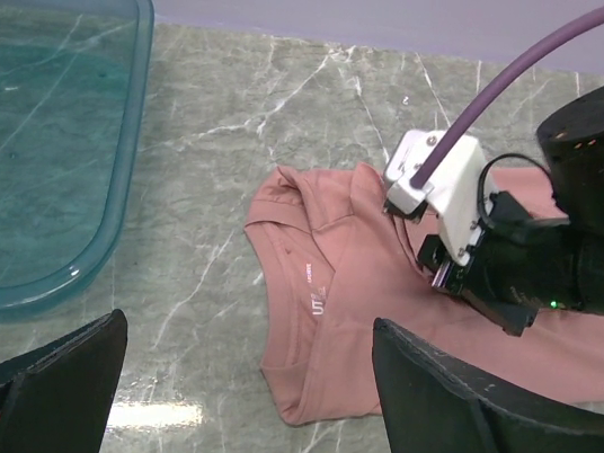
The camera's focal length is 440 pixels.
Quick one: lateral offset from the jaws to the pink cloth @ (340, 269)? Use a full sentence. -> The lateral offset of the pink cloth from the gripper fingertips is 7.3 cm to the right.
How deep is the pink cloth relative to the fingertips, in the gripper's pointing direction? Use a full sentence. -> Looking down the gripper's axis, the fingertips are behind the pink cloth by 18.3 cm.
